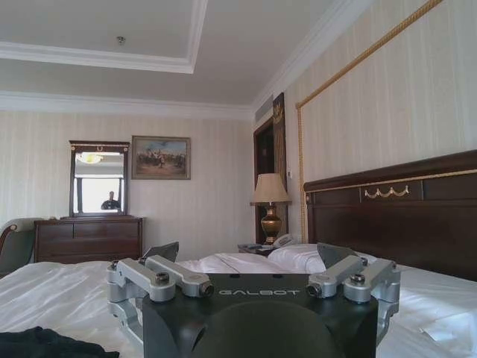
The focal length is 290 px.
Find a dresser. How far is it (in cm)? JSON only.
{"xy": [68, 240], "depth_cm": 327.8}
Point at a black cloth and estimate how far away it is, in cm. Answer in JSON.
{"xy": [37, 342], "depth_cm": 78.8}
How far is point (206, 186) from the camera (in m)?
4.182
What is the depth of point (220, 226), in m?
4.170
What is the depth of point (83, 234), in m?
3.319
